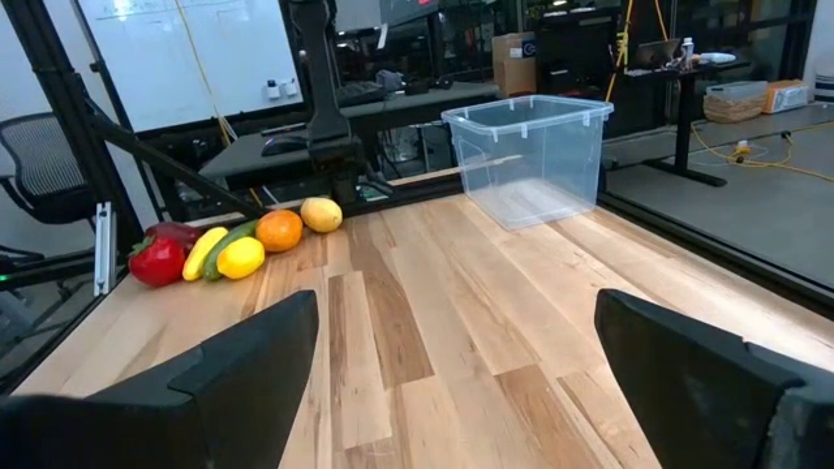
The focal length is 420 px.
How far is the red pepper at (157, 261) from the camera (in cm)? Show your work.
Actual size: about 6.9 cm
Edges: (157, 237), (157, 287)
Size in the image = 287 - 237 = 50 px
Depth = focal length * actual size / size in the image = 420 * 6.9 / 50 = 58.0 cm
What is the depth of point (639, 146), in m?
3.75
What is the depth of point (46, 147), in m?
2.60
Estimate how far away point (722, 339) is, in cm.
7.7
